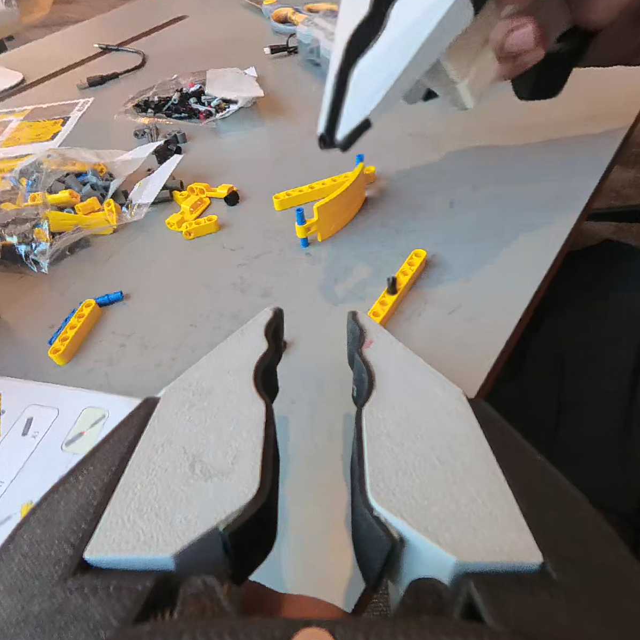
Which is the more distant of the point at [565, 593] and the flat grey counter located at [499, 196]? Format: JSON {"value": "flat grey counter located at [499, 196]"}
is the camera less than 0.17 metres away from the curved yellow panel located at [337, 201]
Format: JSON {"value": false}
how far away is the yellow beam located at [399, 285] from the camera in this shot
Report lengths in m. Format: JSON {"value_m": 0.222}
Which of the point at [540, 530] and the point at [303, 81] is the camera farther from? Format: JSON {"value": "point at [303, 81]"}
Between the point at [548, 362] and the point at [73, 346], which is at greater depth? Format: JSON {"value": "point at [548, 362]"}
